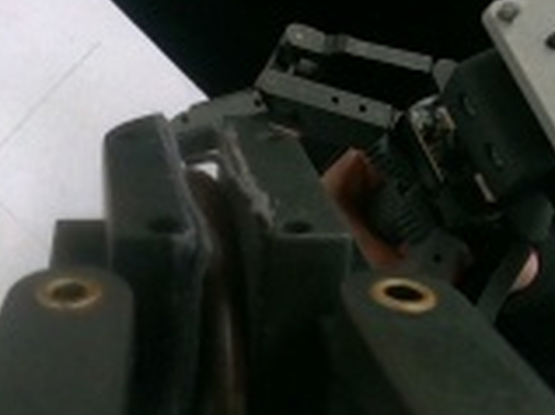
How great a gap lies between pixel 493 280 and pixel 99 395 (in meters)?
0.227

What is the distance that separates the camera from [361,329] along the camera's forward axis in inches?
3.05

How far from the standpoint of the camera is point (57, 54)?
44.5 centimetres

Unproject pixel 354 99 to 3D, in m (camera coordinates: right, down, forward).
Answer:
(0.026, -0.038, 0.279)

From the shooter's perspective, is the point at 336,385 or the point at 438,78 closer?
the point at 336,385

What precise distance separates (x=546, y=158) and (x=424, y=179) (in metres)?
0.040

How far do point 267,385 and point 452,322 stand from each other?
2.3 centimetres

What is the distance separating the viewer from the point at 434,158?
27.7 cm

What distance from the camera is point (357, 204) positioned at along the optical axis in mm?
283

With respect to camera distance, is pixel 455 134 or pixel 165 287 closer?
pixel 165 287

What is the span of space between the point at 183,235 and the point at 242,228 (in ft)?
0.034

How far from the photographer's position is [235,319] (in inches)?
3.66

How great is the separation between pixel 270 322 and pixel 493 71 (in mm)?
200

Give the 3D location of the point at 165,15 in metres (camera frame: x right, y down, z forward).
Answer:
(-0.175, -0.294, 1.172)

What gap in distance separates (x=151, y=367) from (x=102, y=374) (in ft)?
0.077

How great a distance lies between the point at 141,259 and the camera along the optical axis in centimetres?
8.8

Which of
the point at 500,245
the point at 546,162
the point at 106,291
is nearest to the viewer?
the point at 106,291

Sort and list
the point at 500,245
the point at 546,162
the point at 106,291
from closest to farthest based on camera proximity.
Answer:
the point at 106,291
the point at 546,162
the point at 500,245

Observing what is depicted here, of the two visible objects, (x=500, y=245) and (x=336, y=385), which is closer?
(x=336, y=385)

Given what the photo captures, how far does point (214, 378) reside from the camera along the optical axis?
0.091 meters

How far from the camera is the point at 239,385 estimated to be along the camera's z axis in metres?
0.090

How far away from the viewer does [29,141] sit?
38.1cm

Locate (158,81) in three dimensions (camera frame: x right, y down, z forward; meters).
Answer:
(-0.083, -0.087, 0.525)
